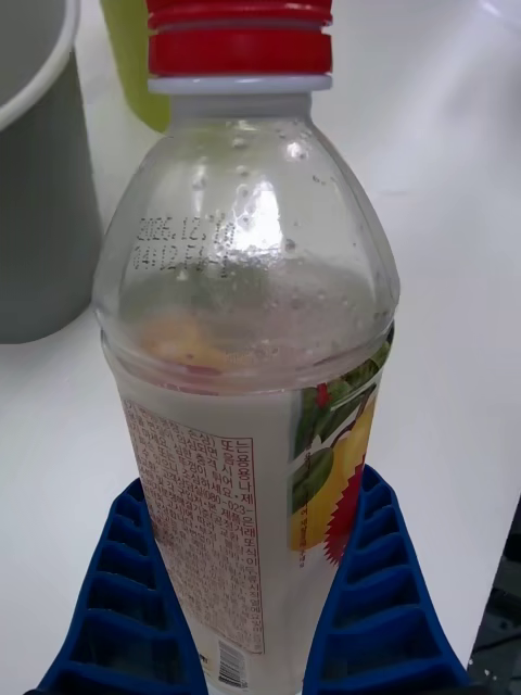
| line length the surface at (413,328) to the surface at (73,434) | 33.0 centimetres |
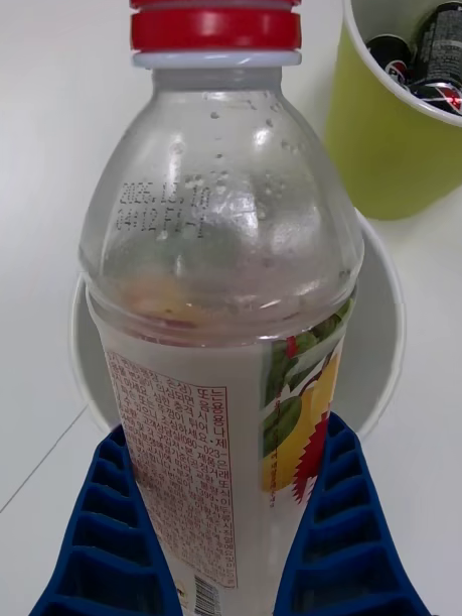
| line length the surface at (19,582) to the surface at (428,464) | 46.8 centimetres |
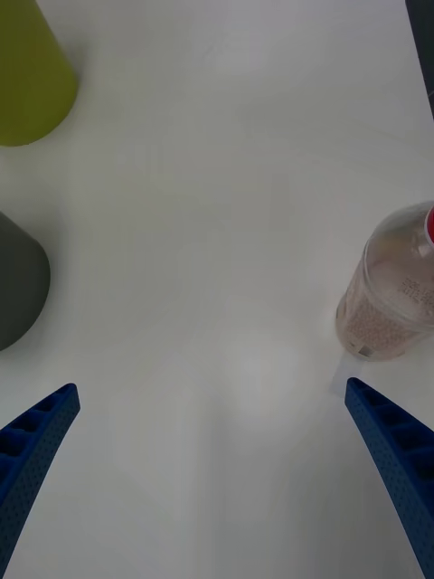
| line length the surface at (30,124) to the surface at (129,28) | 20.2 centimetres |
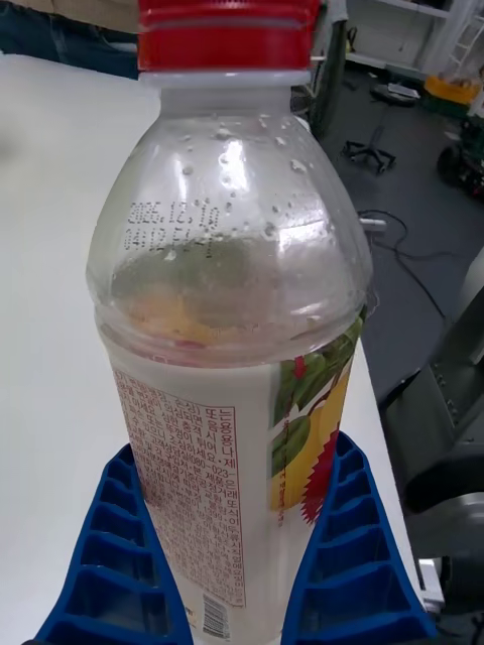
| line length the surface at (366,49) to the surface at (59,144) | 506.8 centimetres |
